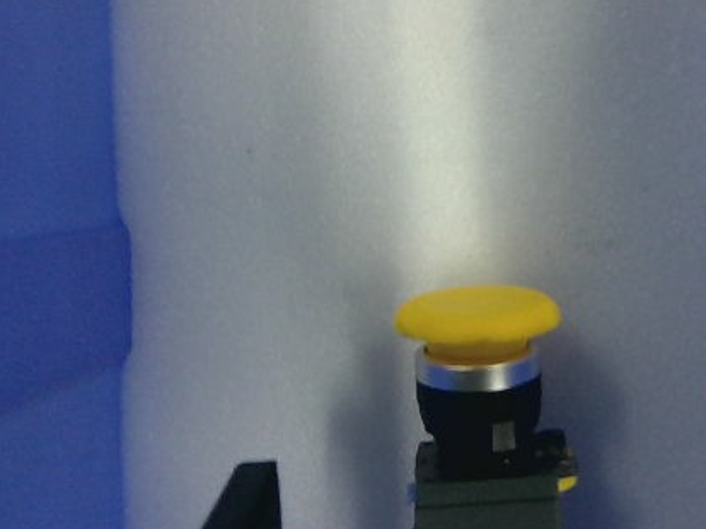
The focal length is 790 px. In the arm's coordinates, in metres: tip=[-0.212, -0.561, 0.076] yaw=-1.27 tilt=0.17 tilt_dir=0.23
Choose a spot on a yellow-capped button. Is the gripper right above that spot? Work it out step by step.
Yellow-capped button: pixel (481, 427)
Going straight down, the gripper lands at: (503, 461)
Offset right in the picture ≈ -0.005 m
Offset up in the picture ≈ 0.008 m
Picture right, in the arm's axes = (cos(yaw), sin(yaw)) = (cos(-1.27), sin(-1.27)) = (0.296, -0.955)
Picture up, in the arm's axes = (-sin(yaw), cos(yaw)) = (0.955, 0.296)
Move = offset right × picture right + offset up × picture up = -0.005 × (0.296, -0.955) + 0.008 × (0.955, 0.296) = (0.006, 0.007) m
Target = tip + move = (-0.212, -0.561) + (0.006, 0.007) = (-0.206, -0.554) m
Length of the move = √(0.006² + 0.007²) = 0.009 m
Lined up (within 0.02 m)? 0.009 < 0.02, so yes
